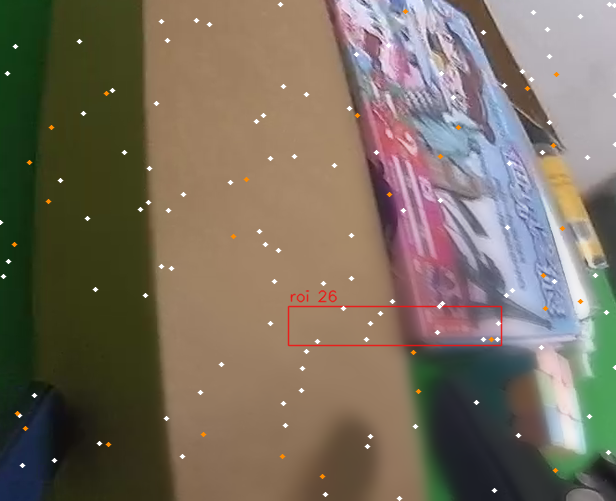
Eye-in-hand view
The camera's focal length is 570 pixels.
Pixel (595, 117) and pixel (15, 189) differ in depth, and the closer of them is pixel (15, 189).
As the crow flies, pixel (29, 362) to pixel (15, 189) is 0.2 feet.
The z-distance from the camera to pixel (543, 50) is 5.9 feet.
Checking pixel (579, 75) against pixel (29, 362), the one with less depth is pixel (29, 362).
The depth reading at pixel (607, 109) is 7.1 feet.
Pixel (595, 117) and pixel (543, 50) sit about 2.0 feet from each other.
